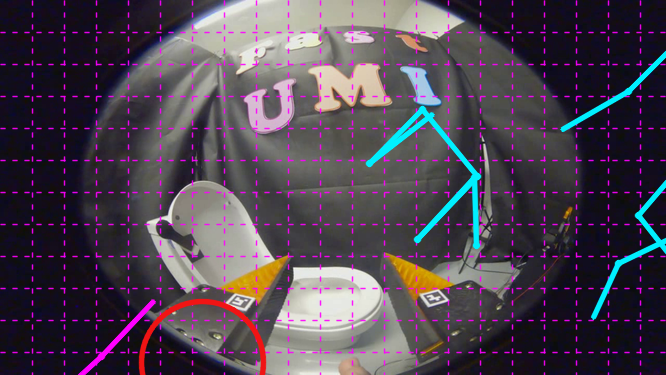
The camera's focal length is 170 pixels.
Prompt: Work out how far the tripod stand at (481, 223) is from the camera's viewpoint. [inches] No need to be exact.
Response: 31

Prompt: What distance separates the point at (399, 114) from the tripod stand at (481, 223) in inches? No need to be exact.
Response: 36

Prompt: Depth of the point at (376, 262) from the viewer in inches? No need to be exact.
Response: 30

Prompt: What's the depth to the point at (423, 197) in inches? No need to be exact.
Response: 28

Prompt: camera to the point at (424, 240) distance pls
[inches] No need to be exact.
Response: 29

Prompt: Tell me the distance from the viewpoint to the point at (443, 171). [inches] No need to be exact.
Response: 27

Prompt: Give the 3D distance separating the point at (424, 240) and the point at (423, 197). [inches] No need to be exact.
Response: 10

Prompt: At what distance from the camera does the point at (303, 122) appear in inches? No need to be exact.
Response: 29

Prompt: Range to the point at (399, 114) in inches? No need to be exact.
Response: 27

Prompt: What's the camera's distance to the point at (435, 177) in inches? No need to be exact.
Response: 27

